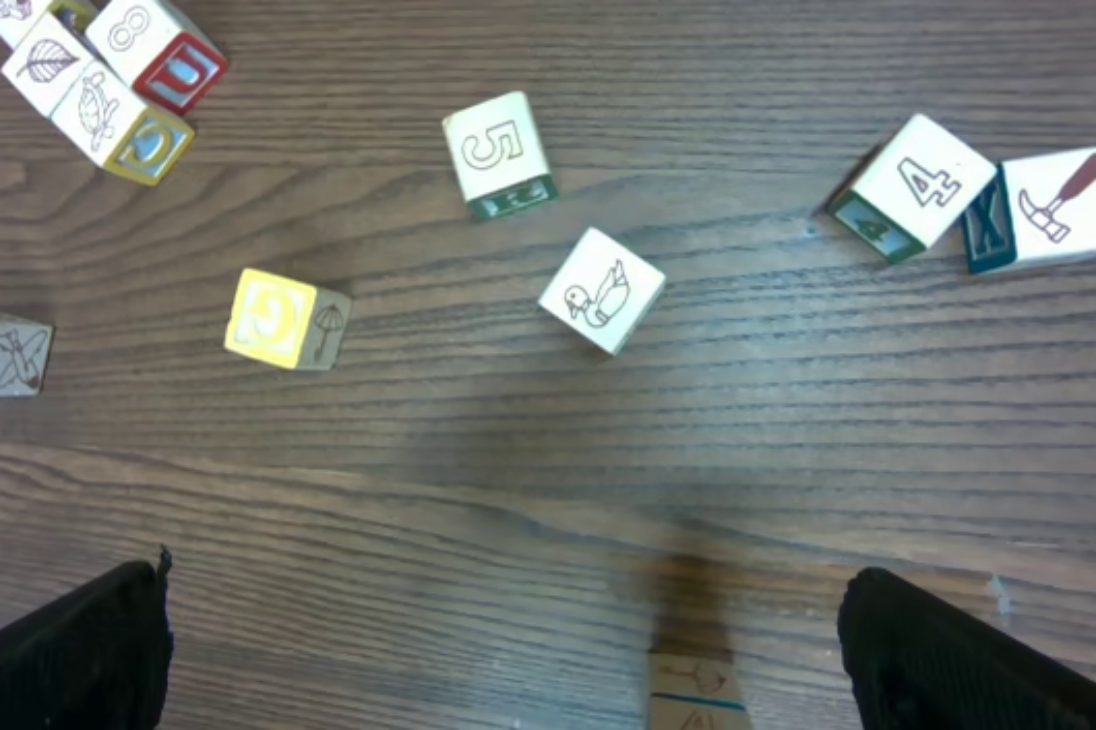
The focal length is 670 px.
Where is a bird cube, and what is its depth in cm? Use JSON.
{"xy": [602, 292], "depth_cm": 21.6}
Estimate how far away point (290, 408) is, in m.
0.265
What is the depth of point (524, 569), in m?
0.247
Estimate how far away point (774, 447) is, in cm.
23.3
